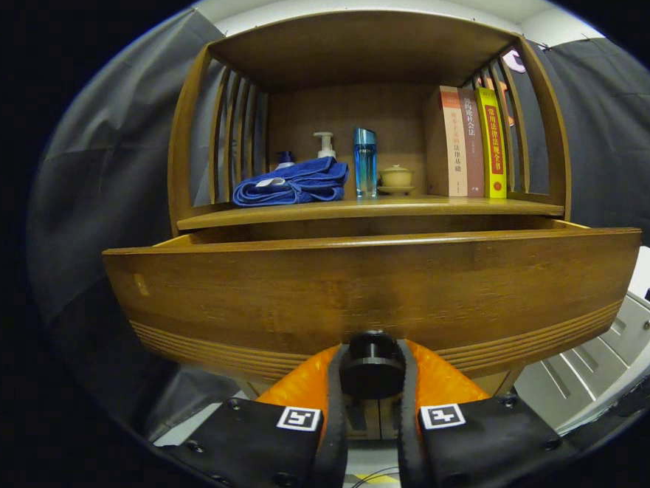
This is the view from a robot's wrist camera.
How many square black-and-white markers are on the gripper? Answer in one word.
Two

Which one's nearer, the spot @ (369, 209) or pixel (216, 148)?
The spot @ (369, 209)

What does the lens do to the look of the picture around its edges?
It gives a fisheye look, with curved shapes and dark rounded corners.

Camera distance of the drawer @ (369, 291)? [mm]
Approximately 142 mm

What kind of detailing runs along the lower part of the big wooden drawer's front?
Several parallel carved grooves run along its lower part.

